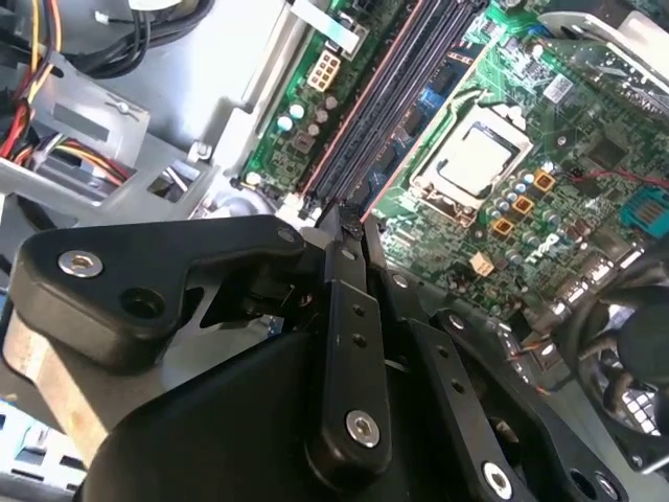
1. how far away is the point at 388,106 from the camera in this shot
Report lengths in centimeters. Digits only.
23.2
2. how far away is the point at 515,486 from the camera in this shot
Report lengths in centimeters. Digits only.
6.4
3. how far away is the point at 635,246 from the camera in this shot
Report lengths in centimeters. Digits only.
25.6
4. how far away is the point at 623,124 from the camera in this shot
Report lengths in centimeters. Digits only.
24.2
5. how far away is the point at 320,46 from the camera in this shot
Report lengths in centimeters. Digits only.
21.9
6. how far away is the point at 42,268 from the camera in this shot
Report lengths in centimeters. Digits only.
6.5
